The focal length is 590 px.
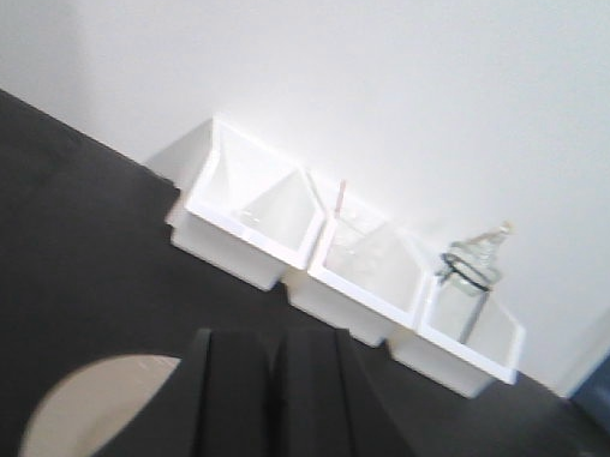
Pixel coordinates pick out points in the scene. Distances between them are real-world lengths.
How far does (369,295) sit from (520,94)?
39.2cm

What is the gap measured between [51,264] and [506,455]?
556 mm

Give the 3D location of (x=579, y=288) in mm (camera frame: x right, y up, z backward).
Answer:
(451, -99, -1014)

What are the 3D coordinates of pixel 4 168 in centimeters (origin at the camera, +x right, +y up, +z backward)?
(-30.4, 6.1, -58.8)

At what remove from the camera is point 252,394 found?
0.095 meters

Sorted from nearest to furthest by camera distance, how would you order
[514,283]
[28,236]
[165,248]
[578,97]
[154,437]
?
[154,437]
[28,236]
[165,248]
[578,97]
[514,283]

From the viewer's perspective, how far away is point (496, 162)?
906 millimetres

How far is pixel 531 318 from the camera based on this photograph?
40.42 inches

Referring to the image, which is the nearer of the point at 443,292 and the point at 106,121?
the point at 106,121

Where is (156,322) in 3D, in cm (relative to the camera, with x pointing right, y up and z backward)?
(-13.0, -8.2, -51.6)

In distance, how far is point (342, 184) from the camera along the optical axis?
32.79 inches

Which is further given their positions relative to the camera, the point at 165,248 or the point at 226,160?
the point at 226,160

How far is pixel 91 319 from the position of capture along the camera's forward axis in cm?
46.6

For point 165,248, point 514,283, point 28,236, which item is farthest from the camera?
point 514,283

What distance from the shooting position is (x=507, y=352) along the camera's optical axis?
0.789 metres

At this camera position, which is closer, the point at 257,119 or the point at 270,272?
the point at 270,272

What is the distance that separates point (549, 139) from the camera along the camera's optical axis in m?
0.904

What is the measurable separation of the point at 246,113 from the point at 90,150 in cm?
21.7

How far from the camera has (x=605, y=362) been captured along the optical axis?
1058 millimetres

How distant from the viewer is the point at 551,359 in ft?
3.494

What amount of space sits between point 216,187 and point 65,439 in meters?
0.556

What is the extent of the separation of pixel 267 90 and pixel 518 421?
0.573 metres

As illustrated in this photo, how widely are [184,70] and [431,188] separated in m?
0.404
